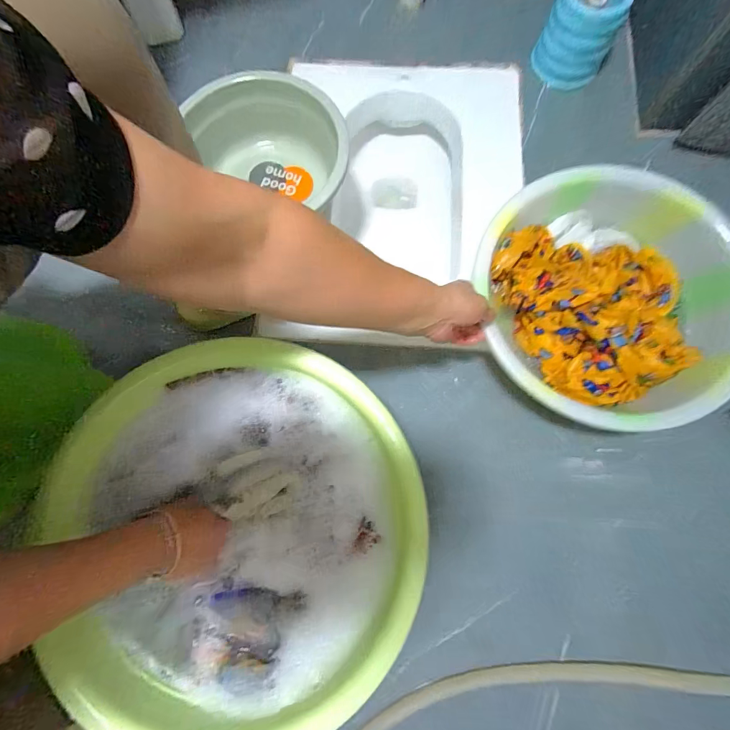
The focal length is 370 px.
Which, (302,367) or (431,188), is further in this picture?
(431,188)

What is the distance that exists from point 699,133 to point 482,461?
0.66m

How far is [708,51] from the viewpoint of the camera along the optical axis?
559 millimetres

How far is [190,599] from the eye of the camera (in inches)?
15.80

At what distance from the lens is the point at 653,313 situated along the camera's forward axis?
1.710ft

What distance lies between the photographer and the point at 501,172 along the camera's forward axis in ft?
2.92

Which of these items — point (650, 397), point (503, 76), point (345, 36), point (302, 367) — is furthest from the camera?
point (345, 36)

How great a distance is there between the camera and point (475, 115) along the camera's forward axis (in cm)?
78.0

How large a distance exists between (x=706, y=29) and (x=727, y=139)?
0.550 feet

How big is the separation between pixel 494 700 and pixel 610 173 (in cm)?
76.2

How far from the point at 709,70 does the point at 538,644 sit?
2.902ft

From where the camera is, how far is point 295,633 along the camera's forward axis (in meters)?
0.39

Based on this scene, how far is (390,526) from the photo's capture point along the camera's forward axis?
1.293 feet

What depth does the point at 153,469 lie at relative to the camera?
1.388ft

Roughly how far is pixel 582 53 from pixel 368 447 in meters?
0.78

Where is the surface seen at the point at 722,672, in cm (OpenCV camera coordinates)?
(46.6, 40.1, 47.8)

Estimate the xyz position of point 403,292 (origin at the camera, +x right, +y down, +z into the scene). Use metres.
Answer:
(0.035, -0.065, 0.329)

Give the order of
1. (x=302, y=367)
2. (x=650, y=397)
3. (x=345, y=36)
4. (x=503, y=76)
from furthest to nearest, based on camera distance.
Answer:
(x=345, y=36)
(x=503, y=76)
(x=650, y=397)
(x=302, y=367)

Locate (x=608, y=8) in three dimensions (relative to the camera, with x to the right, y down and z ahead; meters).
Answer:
(0.398, -0.582, 0.599)

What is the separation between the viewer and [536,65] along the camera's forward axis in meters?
0.68

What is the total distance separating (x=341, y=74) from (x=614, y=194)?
1.777 feet

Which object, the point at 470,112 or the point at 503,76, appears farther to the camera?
the point at 470,112

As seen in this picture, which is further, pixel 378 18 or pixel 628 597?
pixel 378 18
